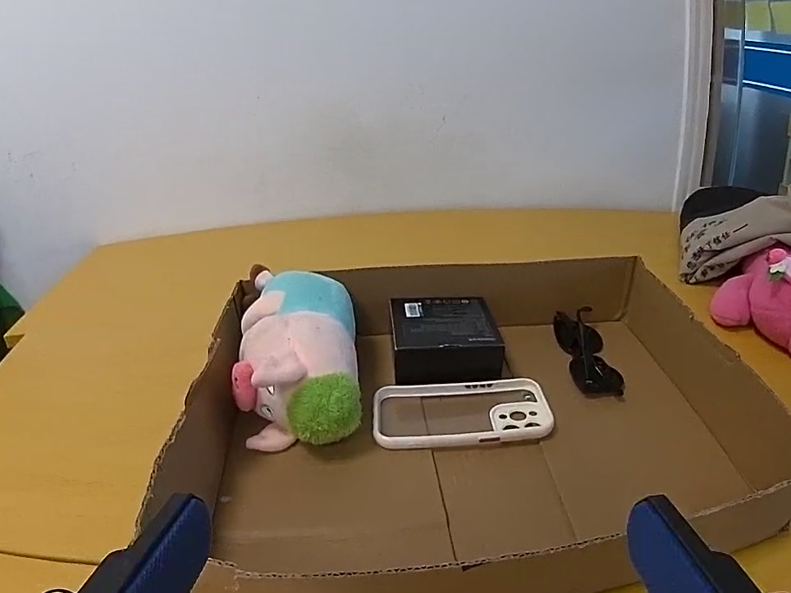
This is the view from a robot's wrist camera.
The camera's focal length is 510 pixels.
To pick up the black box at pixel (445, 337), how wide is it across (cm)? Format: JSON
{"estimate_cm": 10.2}
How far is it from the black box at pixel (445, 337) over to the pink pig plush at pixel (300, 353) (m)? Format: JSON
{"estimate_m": 0.145}
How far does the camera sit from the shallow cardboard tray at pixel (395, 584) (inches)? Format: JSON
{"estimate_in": 8.8}
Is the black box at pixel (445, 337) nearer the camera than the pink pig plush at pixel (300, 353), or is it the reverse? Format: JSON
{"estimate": "pink pig plush"}
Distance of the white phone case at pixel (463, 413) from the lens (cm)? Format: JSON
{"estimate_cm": 44.0}
